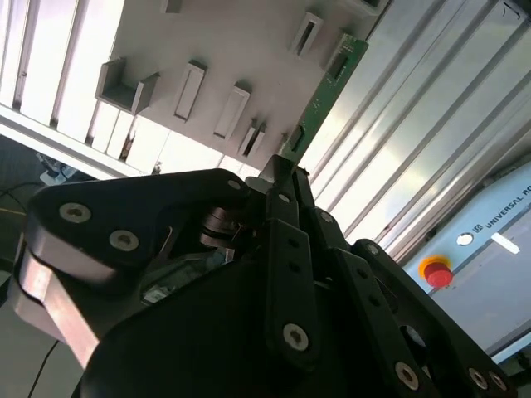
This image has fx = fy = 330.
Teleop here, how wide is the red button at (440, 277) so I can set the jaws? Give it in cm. 2.7 cm
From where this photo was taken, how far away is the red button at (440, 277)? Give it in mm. 372 mm
